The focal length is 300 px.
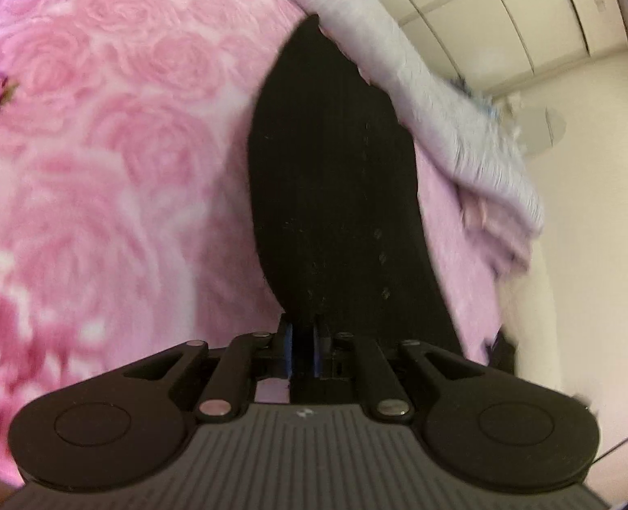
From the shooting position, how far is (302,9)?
41.7 centimetres

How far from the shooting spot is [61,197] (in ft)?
0.395

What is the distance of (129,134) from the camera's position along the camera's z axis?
161mm

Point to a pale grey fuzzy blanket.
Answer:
[453,122]

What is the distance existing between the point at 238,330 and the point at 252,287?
0.033m

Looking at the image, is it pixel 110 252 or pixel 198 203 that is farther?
pixel 198 203

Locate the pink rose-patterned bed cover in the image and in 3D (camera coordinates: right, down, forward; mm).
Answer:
[107, 171], at (-123, -49, 146)

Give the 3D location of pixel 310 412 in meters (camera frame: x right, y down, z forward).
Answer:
(-0.001, 0.035, 0.060)

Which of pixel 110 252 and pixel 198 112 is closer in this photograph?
pixel 110 252

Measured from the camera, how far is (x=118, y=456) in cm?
3.8

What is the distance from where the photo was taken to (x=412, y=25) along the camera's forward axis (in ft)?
5.061

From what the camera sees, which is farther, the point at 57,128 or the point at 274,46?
the point at 274,46

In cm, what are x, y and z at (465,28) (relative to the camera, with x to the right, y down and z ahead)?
(105.4, -153.6, 144.8)

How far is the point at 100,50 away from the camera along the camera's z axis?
0.484 feet

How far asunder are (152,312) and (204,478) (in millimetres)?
132

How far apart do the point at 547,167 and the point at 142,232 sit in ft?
6.532

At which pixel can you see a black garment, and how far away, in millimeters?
(331, 183), 294 millimeters

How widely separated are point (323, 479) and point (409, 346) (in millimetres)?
58

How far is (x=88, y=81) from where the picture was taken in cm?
14.0

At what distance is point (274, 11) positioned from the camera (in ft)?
1.151
